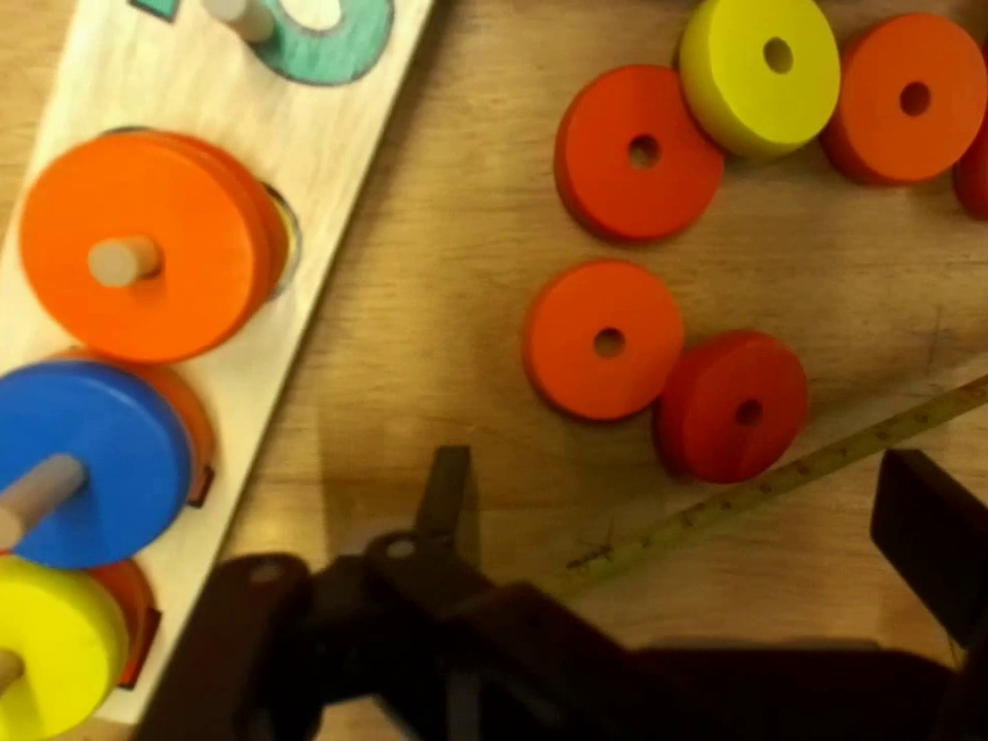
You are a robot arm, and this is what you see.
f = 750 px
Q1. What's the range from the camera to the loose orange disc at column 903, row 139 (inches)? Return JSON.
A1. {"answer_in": 6.6}

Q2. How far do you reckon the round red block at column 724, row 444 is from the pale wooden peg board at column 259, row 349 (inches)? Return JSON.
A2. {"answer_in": 4.0}

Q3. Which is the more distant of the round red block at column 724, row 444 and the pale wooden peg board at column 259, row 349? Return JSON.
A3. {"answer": "round red block"}

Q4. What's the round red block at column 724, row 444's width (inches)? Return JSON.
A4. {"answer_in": 1.3}

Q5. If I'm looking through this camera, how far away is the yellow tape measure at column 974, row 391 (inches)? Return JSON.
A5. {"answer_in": 7.3}

